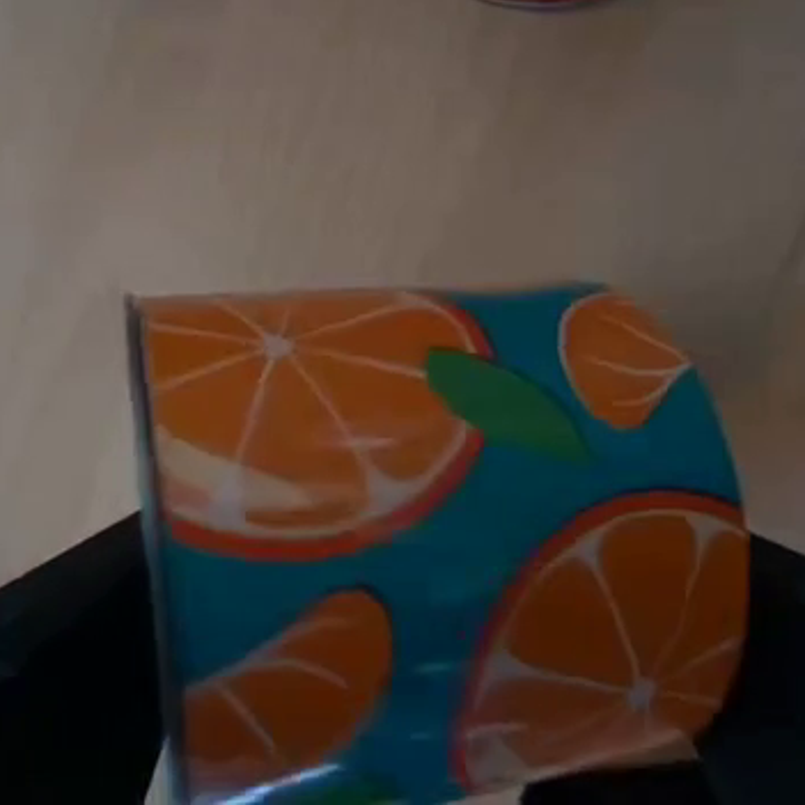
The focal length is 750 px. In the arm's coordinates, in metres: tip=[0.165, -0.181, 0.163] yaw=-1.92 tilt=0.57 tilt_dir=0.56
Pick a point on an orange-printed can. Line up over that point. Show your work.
Orange-printed can: pixel (439, 542)
Spot straight below the gripper: (428, 528)
Offset right in the picture ≈ 0.016 m
Offset up in the picture ≈ 0.006 m
Picture right, in the arm's axes = (cos(yaw), sin(yaw)) = (cos(-1.92), sin(-1.92)) = (-0.342, -0.940)
Picture up, in the arm's axes = (-sin(yaw), cos(yaw)) = (0.940, -0.342)
Move = offset right · picture right + offset up · picture up = 0.016 · (-0.342, -0.940) + 0.006 · (0.940, -0.342) = (0.000, -0.017) m
New position = tip + move = (0.165, -0.181) + (0.000, -0.017) = (0.165, -0.198) m
Length of the move = √(0.000² + (-0.017)²) = 0.017 m
Lined up already (within 0.02 m)? 0.017 < 0.02, so yes
